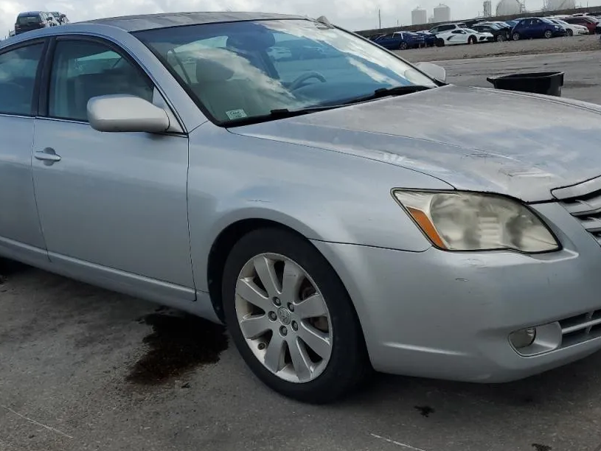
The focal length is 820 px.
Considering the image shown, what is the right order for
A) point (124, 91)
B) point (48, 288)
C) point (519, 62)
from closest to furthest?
point (124, 91) < point (48, 288) < point (519, 62)

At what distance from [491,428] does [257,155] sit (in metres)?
1.34

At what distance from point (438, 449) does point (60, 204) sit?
2.29 meters

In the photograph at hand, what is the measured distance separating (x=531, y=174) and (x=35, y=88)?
2819mm

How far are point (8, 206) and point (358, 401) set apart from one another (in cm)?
242

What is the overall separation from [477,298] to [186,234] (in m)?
1.33

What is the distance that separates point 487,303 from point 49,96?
2.72 m

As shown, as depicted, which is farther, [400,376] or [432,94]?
[432,94]

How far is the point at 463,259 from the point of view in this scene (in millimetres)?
2690

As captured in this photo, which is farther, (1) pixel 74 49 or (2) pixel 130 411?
(1) pixel 74 49

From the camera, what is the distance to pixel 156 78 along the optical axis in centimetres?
370

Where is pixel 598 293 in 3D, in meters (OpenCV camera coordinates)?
(1.01, 0.23, 2.79)

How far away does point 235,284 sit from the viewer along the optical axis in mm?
3313

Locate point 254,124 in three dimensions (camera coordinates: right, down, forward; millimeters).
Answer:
(-198, -431, 3461)

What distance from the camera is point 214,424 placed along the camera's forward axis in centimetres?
316

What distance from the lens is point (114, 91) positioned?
3950 mm

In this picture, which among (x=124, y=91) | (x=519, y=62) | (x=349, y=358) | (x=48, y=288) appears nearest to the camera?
(x=349, y=358)

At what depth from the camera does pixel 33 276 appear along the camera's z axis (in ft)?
17.5

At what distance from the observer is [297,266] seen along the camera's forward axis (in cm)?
306

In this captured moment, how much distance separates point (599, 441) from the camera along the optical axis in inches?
109

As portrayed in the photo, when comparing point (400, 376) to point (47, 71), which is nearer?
point (400, 376)

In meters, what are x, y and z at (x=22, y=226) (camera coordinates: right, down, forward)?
(-1.54, 0.01, 4.49)

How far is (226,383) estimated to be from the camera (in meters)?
3.52
